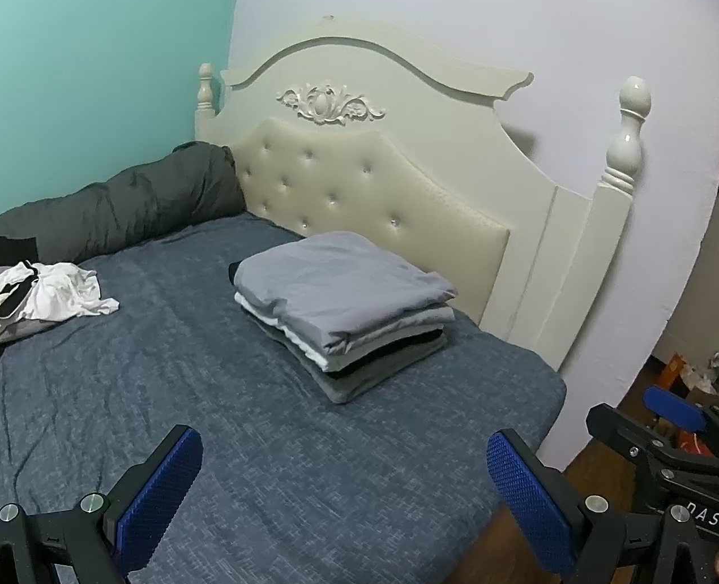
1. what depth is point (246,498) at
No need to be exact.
34 centimeters
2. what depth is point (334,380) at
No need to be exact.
47 centimeters
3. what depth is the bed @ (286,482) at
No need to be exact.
36 centimeters
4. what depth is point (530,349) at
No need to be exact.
64 centimeters
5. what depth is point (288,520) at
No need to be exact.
32 centimeters
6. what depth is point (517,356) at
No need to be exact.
58 centimeters
